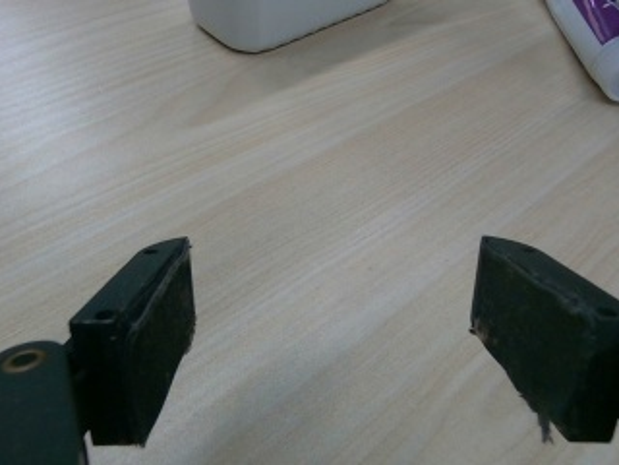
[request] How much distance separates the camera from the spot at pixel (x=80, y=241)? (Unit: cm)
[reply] Looks like 16.2 cm.
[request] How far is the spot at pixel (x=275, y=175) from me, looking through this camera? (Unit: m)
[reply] Roughly 0.191 m.
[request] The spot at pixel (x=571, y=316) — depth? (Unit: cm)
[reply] 7.0 cm from the camera.
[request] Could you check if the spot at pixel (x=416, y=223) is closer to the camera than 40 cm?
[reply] yes
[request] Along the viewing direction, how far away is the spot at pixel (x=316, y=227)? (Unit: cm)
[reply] Its depth is about 17.5 cm.
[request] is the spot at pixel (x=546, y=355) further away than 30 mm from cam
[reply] yes
